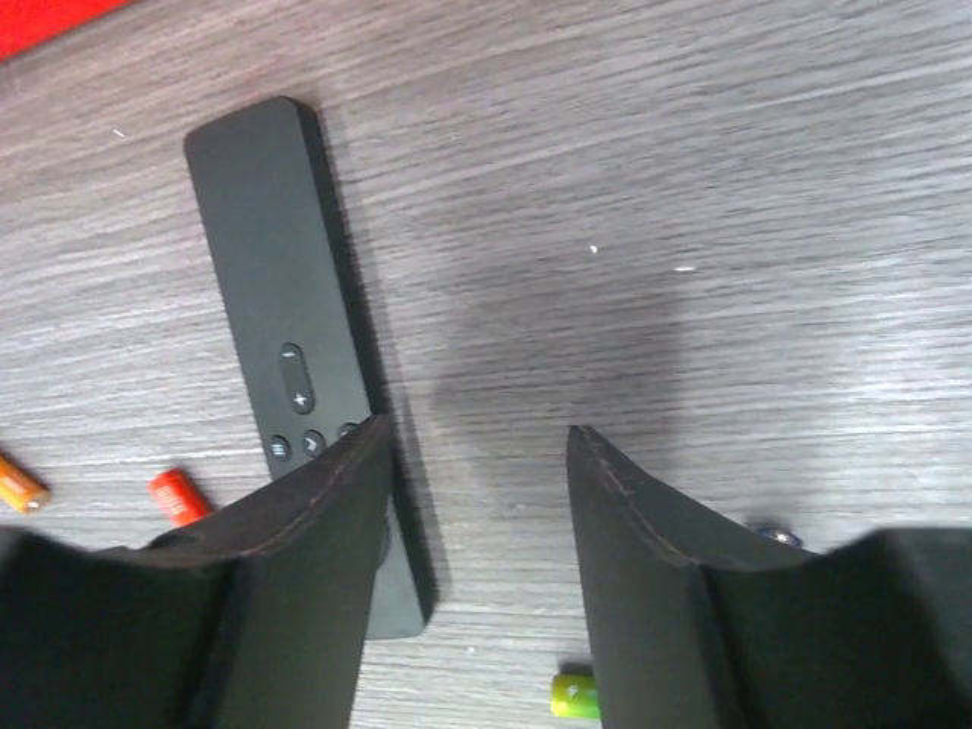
From the hand's current position, the green battery at (571, 691) is to the right.
The arm's lateral step to align the jaws with the orange battery at (173, 489) is 0.10 meters to the left.
Along the gripper's pointing direction, the remote control lies ahead of the fingertips by 0.06 meters.
The approach-axis offset between the TCP and the orange battery at (173, 489) is 0.01 meters.
